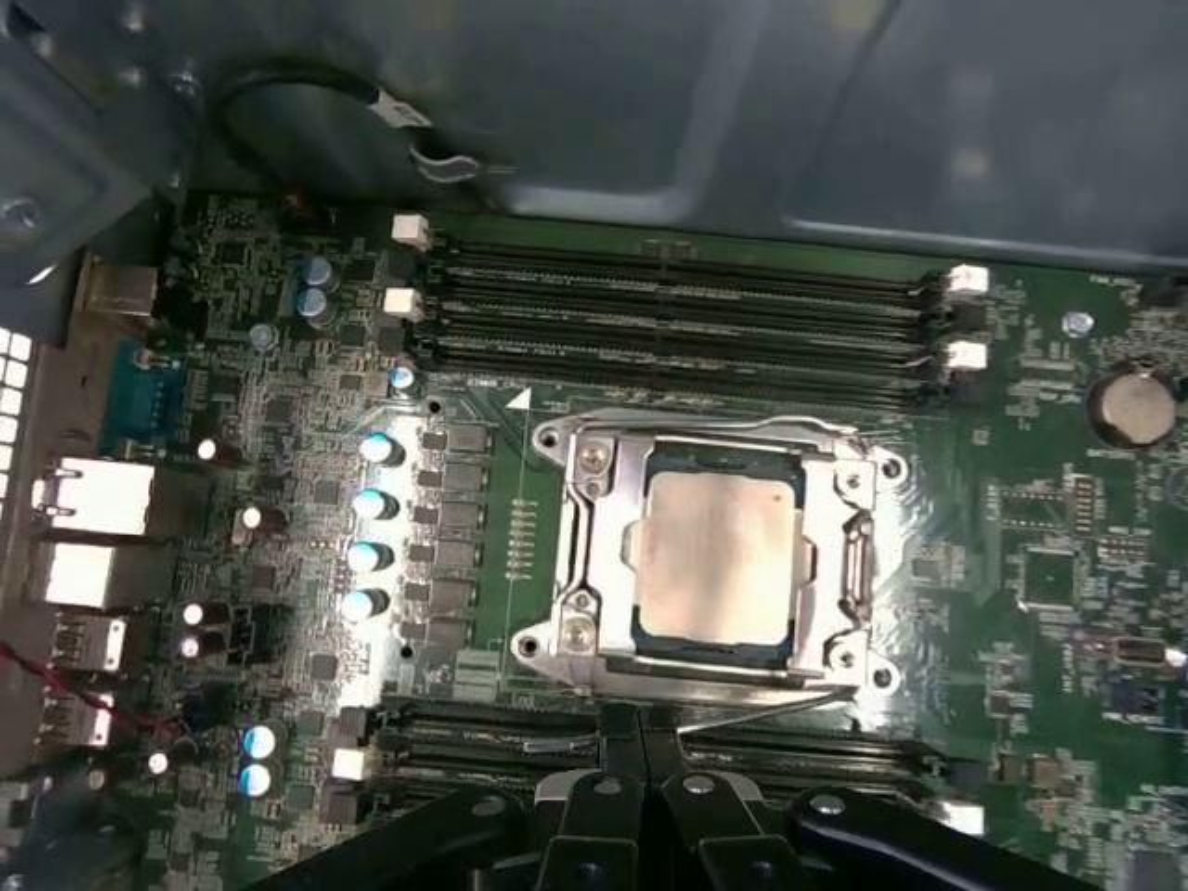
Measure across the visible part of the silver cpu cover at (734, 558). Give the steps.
Real size ≈ 8.2 cm
Endpoints: (562, 544), (871, 570)
Apparent size = √((871 − 562)² + (570 − 544)²) = 310 px
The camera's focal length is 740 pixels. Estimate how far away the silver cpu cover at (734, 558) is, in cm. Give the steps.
Depth = focal length × real size / apparent size = 740 × 8.2 / 310 = 19.6 cm
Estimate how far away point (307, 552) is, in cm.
19.6
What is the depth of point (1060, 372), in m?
0.21
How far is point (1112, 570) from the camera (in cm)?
20.0
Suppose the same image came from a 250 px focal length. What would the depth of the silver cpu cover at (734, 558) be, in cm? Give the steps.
Depth = focal length × real size / apparent size = 250 × 8.2 / 310 = 6.6 cm
